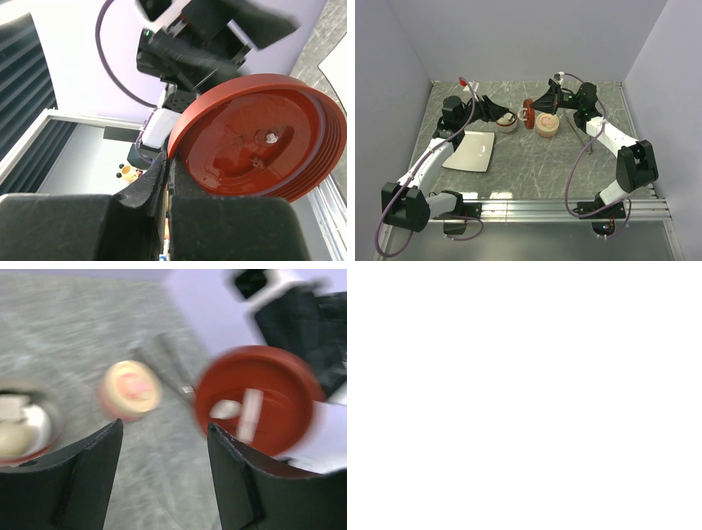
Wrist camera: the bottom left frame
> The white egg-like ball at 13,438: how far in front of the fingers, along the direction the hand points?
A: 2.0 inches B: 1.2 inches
A
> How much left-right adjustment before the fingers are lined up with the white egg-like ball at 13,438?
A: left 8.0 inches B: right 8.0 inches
A
